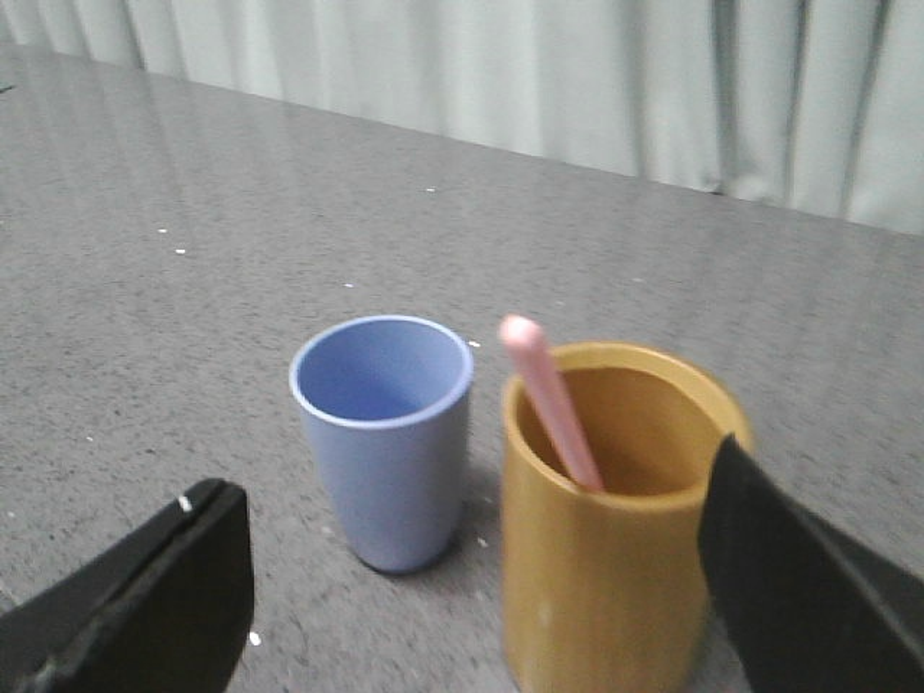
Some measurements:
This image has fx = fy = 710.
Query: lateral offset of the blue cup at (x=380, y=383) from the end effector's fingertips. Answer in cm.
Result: 4.2 to the left
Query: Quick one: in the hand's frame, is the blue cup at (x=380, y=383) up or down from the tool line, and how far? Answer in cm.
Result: 7.6 down
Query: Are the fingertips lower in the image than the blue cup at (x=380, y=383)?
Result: yes
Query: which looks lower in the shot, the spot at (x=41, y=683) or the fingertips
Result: the spot at (x=41, y=683)
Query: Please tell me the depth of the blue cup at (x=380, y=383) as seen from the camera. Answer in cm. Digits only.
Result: 34.8
